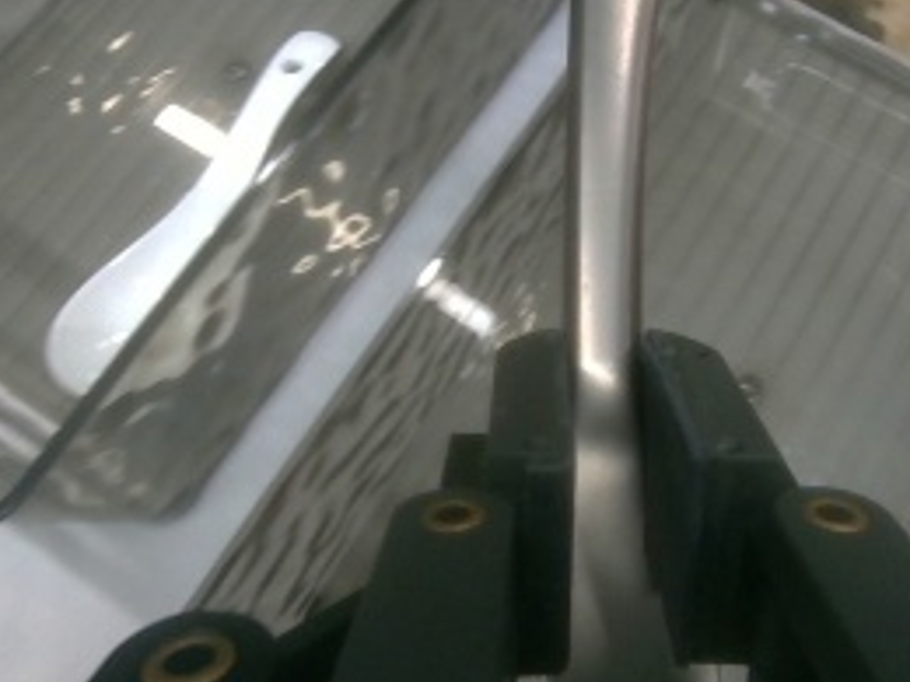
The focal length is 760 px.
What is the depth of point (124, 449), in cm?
17.0
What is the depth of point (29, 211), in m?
0.240
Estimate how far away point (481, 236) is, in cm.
17.0
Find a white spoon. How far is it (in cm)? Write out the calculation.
Pixel: (99, 316)
Edge pixels: (53, 375), (325, 37)
Size in pixels = sqrt((325 - 53)^2 + (375 - 37)^2) = 434 px
Physical size: about 13.0 cm
Depth = focal length * physical size / size in pixels = 760 * 13.0 / 434 = 22.8 cm
